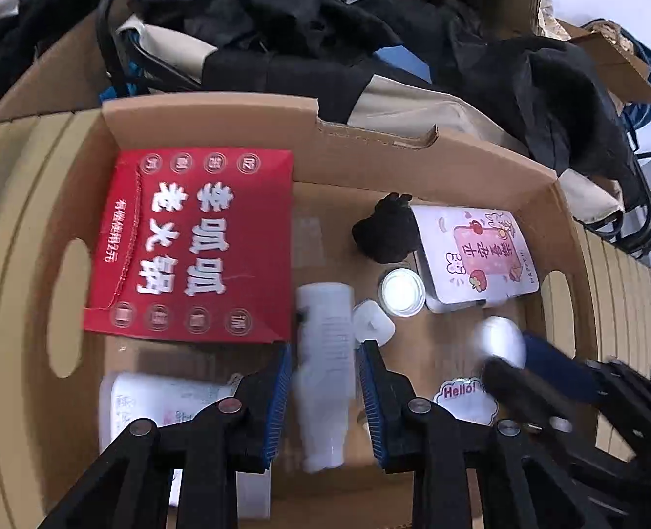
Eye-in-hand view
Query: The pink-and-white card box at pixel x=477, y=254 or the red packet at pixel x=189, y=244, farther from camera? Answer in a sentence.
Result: Given the pink-and-white card box at pixel x=477, y=254 and the red packet at pixel x=189, y=244, the farther one from the lens is the pink-and-white card box.
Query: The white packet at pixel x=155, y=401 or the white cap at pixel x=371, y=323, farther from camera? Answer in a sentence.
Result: Given the white packet at pixel x=155, y=401 and the white cap at pixel x=371, y=323, the farther one from the lens is the white cap.
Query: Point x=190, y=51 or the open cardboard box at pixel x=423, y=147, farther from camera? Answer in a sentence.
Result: Given point x=190, y=51 and the open cardboard box at pixel x=423, y=147, the farther one from the lens is point x=190, y=51.
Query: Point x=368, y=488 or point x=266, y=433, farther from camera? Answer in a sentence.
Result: Given point x=368, y=488 and point x=266, y=433, the farther one from the lens is point x=368, y=488.
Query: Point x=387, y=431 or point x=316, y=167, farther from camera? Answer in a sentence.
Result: Given point x=387, y=431 and point x=316, y=167, the farther one from the lens is point x=316, y=167.
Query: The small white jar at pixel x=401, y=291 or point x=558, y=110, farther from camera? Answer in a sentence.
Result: Given the small white jar at pixel x=401, y=291 and point x=558, y=110, the farther one from the lens is point x=558, y=110.
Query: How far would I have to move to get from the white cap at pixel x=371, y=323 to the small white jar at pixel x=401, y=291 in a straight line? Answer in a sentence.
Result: Measured in 3D, the distance from the white cap at pixel x=371, y=323 to the small white jar at pixel x=401, y=291 is 27 mm.
